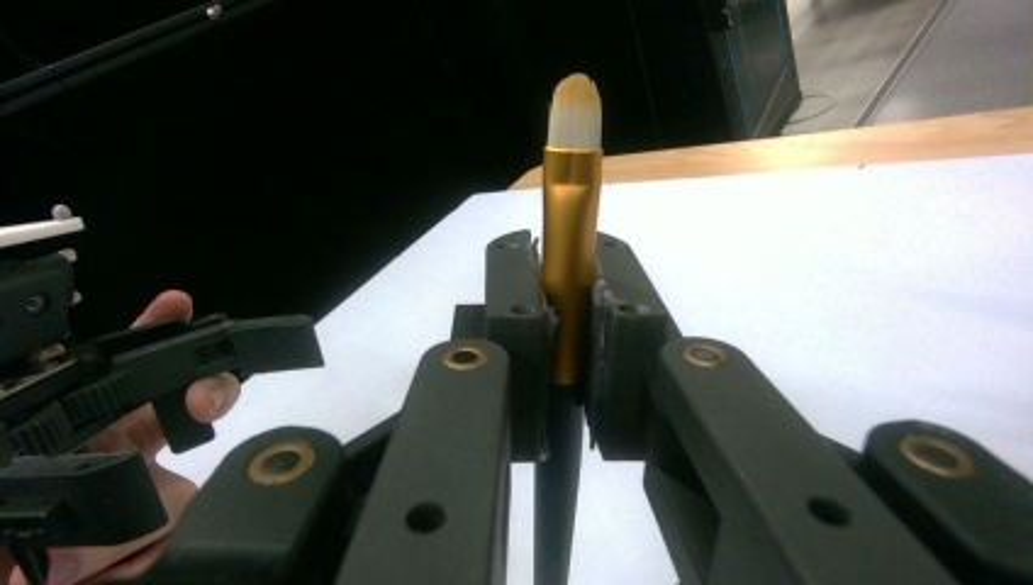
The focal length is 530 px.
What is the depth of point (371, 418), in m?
0.351
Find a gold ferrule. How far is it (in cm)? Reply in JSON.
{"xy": [571, 169], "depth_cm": 9.3}
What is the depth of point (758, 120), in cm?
165.2
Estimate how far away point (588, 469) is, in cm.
24.2
